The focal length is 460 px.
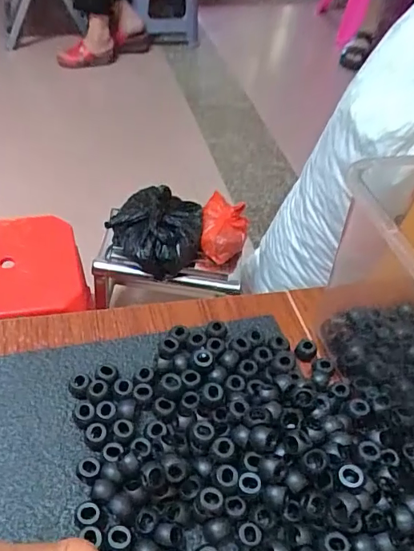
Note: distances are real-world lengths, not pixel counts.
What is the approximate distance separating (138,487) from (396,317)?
280mm

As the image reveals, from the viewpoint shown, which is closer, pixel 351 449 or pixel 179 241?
pixel 351 449

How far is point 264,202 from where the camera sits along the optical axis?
149.4 centimetres

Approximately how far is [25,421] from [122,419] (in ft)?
0.23

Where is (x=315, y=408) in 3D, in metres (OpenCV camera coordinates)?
(0.075, 0.095, 0.327)

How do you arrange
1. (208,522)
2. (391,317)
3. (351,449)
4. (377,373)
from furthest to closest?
1. (391,317)
2. (377,373)
3. (351,449)
4. (208,522)

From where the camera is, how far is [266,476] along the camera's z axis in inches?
10.91

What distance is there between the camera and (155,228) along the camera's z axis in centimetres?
89.4

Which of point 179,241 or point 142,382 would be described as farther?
point 179,241

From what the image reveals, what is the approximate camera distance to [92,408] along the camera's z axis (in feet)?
1.01

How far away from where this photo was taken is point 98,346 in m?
0.36

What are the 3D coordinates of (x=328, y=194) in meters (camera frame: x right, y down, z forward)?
(0.204, -0.131, 0.873)

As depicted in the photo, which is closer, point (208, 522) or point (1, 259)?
point (208, 522)

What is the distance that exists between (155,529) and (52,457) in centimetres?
8.7

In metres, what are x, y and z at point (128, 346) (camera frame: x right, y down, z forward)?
(-0.064, 0.058, 0.364)

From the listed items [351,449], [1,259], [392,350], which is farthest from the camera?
[1,259]

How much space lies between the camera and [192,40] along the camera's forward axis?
238.9 cm

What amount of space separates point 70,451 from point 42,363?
7.8 centimetres

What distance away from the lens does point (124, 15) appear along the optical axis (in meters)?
2.15

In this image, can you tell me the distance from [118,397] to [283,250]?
0.74m

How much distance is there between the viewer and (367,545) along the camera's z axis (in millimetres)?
271

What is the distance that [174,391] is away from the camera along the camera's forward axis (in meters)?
0.32

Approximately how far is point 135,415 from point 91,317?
114 mm
